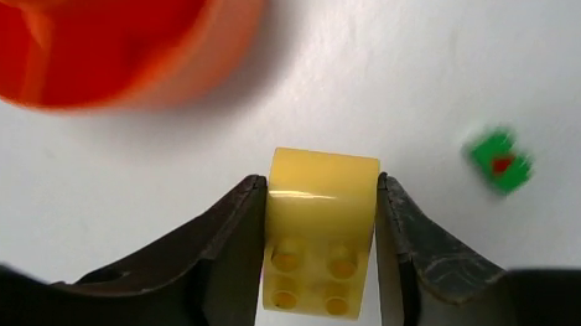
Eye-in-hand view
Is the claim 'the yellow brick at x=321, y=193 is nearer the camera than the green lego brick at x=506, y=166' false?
no
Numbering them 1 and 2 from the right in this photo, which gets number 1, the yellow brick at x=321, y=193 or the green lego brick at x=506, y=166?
the green lego brick
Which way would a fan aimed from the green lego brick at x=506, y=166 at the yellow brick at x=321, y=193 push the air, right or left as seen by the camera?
left
